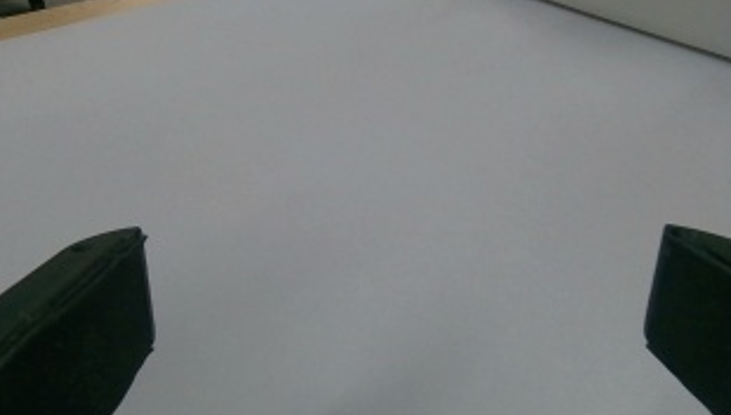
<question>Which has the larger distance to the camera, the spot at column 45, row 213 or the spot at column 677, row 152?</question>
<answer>the spot at column 677, row 152</answer>
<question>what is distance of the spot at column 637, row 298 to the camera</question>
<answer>approximately 19.3 centimeters</answer>
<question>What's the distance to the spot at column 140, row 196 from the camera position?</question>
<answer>approximately 21.7 centimeters</answer>
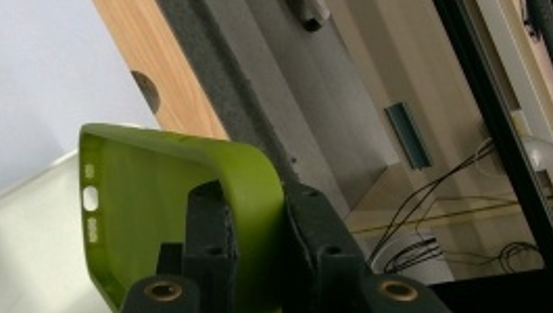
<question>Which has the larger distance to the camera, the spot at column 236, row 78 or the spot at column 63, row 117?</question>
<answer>the spot at column 236, row 78</answer>
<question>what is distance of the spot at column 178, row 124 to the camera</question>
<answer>approximately 46.2 centimeters</answer>
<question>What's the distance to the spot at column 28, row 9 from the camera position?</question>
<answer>approximately 35.0 centimeters</answer>
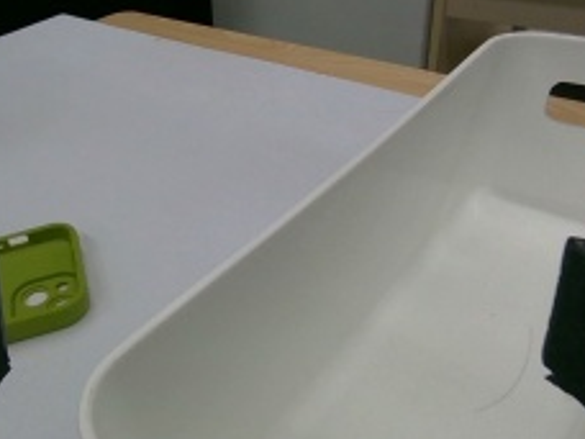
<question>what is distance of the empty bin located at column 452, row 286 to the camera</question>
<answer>approximately 28.0 centimeters</answer>
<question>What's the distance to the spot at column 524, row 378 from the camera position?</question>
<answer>approximately 23.6 centimeters</answer>
